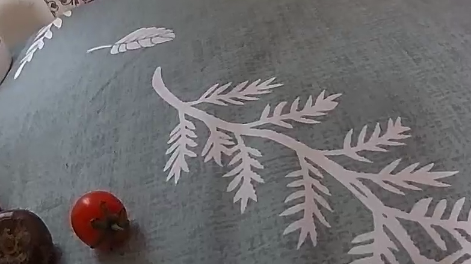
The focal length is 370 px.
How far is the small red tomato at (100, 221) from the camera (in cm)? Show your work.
Physical size ≈ 2.7 cm
Edges: (90, 192), (109, 248)
Apparent size = √((109 − 90)² + (248 − 192)²) = 59 px
Distance from the camera = focal length × physical size ÷ apparent size = 370 × 2.7 ÷ 59 = 16.9 cm
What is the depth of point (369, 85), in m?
0.179
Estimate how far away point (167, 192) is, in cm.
18.0
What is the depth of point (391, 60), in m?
0.186
